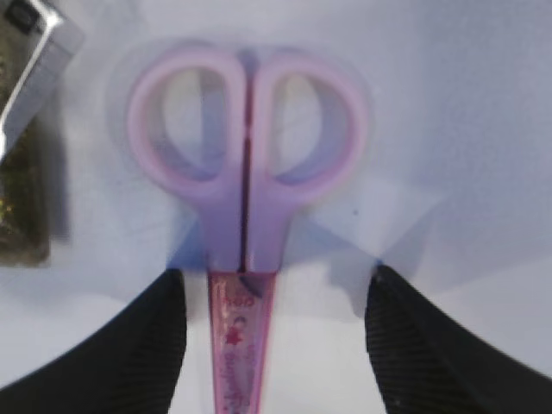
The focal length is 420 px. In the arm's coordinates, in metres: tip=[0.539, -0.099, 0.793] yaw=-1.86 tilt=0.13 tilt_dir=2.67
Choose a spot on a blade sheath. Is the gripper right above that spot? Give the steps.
Blade sheath: at (244, 336)
Where the gripper would land: (273, 279)
Error right in the picture ≈ -0.008 m
Error up in the picture ≈ -0.013 m
Picture right, in the arm's axes = (cos(yaw), sin(yaw)) = (cos(-1.86), sin(-1.86)) = (-0.285, -0.958)
Picture up, in the arm's axes = (-sin(yaw), cos(yaw)) = (0.958, -0.285)
Move = error right × picture right + error up × picture up = -0.008 × (-0.285, -0.958) + (-0.013) × (0.958, -0.285) = (-0.010, 0.011) m
Goal = tip + move = (0.539, -0.099) + (-0.010, 0.011) = (0.529, -0.088) m
Distance to move = √((-0.010)² + 0.011²) = 0.015 m
Lined up (within 0.02 m)? 0.015 < 0.02, so yes
